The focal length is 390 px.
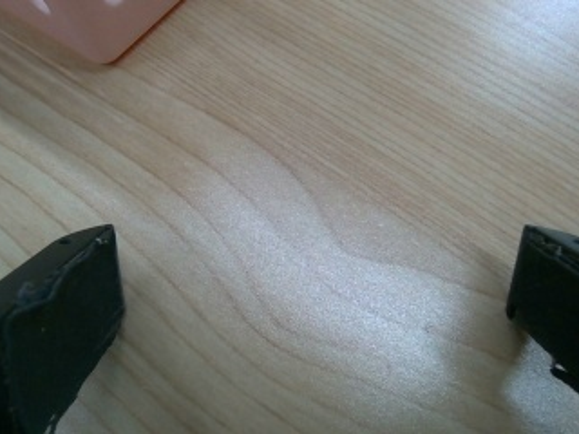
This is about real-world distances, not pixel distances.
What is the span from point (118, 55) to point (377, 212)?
92mm

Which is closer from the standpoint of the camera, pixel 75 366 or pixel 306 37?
pixel 75 366

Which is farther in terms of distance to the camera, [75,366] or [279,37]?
[279,37]

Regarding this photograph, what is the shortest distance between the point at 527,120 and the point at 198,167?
0.099 meters

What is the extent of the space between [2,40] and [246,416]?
0.138 m

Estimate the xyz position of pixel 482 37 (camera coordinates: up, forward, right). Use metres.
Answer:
(0.059, 0.129, 0.063)

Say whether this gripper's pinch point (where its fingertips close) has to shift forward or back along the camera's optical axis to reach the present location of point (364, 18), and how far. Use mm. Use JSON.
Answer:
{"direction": "forward", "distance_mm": 18}

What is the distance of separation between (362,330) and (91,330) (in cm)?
6.1

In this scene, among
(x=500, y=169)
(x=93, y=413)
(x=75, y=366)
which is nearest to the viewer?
(x=75, y=366)

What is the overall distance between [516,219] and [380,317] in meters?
0.047

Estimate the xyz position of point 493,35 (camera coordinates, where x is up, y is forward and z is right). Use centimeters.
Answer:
(6.0, 12.9, 6.6)

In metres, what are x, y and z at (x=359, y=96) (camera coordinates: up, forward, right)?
(0.037, 0.120, 0.021)

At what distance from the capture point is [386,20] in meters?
0.131

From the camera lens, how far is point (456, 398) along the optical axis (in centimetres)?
9.3

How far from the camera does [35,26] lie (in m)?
0.126

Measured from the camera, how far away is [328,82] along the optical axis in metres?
0.122

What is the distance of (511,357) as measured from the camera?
0.096m

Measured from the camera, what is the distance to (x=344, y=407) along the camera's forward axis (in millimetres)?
92

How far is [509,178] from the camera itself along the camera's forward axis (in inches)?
4.42

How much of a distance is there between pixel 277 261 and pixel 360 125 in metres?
0.048

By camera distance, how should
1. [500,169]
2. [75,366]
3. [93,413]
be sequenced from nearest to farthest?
[75,366]
[93,413]
[500,169]

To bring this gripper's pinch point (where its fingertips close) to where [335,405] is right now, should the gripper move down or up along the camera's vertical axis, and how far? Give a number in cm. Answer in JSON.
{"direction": "down", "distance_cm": 3.8}

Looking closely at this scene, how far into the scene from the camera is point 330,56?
0.125 m

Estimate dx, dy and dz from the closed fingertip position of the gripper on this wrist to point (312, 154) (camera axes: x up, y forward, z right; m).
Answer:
(0.024, 0.001, 0.000)

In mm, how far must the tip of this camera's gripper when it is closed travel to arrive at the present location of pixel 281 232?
11

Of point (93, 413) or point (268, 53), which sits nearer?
point (93, 413)

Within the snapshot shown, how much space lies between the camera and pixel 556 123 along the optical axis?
0.119m
